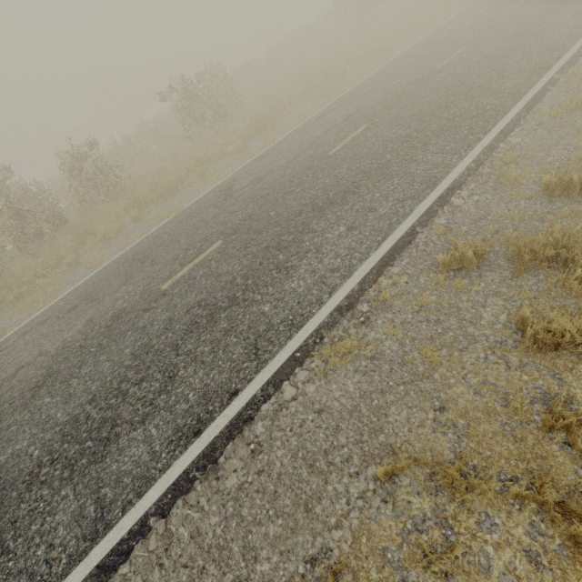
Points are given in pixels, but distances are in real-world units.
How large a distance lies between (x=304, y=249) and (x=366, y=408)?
324cm

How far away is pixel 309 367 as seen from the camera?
4.19 metres

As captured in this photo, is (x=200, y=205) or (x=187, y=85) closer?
(x=200, y=205)

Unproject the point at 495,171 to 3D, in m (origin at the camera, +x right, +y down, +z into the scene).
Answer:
(4.04, -2.36, 5.75)

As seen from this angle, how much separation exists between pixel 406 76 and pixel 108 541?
571 inches

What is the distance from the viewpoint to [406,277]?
4719 millimetres

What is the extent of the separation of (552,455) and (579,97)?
7.51 metres

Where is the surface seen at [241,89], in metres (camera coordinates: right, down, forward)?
(-3.71, -15.09, 21.80)

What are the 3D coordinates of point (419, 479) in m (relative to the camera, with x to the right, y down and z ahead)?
(1.28, 1.88, 2.90)

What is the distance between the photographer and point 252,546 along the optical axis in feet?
9.91

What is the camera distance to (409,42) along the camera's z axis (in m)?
15.2

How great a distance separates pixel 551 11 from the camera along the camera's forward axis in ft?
33.4

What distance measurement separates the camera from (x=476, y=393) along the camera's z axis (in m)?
3.27

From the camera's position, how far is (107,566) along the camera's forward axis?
129 inches

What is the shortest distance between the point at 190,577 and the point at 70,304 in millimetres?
7206

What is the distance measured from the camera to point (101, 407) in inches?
186

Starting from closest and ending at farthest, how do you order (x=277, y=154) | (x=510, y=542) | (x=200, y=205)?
(x=510, y=542), (x=200, y=205), (x=277, y=154)

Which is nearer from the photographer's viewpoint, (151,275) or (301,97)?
(151,275)

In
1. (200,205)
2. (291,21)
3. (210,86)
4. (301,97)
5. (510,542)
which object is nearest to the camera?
(510,542)

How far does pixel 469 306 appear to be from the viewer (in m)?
4.00

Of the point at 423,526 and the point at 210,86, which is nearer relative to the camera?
the point at 423,526
